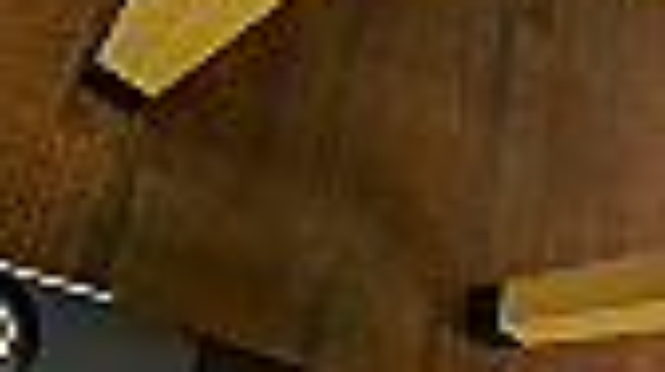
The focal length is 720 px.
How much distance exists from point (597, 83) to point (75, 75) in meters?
1.162

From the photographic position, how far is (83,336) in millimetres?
502

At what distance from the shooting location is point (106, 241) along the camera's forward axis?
0.830 metres

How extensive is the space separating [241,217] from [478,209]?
49.0 cm

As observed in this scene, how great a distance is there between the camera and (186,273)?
0.888 m

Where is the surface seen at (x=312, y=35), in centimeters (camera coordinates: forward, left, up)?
(113.7, 3.3, 23.0)

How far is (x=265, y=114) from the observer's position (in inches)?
40.78

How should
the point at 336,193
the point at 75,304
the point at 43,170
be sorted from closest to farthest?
the point at 75,304, the point at 43,170, the point at 336,193

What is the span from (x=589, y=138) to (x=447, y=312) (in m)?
0.595

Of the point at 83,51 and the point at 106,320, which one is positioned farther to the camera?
the point at 83,51

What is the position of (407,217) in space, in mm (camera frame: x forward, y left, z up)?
(1166, -118, -52)

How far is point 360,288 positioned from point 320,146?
0.221m

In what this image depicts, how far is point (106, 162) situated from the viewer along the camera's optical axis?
0.856m

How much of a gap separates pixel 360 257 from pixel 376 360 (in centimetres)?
15.5

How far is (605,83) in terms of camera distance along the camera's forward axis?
1.646 metres

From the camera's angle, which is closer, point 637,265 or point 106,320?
point 106,320

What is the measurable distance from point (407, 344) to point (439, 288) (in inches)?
4.71

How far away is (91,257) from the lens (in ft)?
2.669

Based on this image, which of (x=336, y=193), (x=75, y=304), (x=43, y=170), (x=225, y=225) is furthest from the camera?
(x=336, y=193)

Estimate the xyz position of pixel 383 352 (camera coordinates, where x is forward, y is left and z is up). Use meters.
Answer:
(1.066, -0.076, -0.249)

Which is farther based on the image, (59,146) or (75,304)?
(59,146)

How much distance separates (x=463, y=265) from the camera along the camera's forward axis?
122.0cm

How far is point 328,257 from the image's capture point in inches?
41.11
